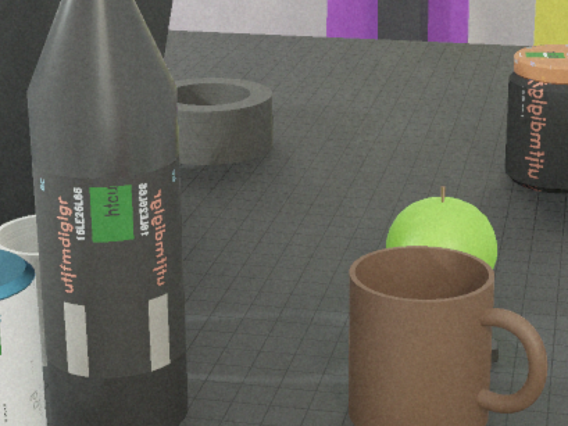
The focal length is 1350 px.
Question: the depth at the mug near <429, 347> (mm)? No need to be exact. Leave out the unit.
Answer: 696

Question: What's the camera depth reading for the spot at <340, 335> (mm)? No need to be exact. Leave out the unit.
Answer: 847

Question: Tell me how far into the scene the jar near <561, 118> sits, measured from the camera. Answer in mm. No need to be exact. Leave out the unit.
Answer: 1063

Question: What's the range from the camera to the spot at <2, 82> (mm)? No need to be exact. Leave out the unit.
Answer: 906

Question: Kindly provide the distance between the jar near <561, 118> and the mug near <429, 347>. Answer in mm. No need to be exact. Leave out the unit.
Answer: 420

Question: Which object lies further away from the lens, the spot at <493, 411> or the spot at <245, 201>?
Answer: spot at <245, 201>

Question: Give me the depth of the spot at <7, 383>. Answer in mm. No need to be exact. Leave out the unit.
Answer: 629

